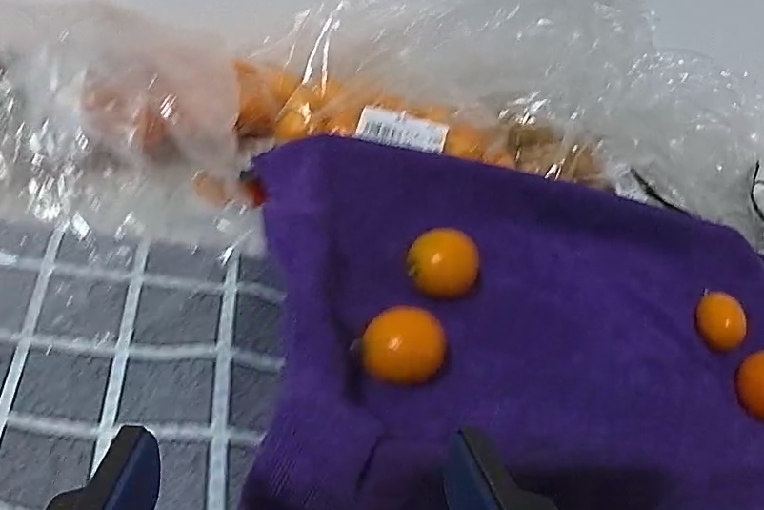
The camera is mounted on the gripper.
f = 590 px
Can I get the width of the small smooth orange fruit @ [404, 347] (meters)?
0.034 m
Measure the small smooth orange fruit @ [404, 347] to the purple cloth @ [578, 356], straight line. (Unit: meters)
0.109 m
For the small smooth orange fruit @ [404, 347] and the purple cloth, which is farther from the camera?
the purple cloth
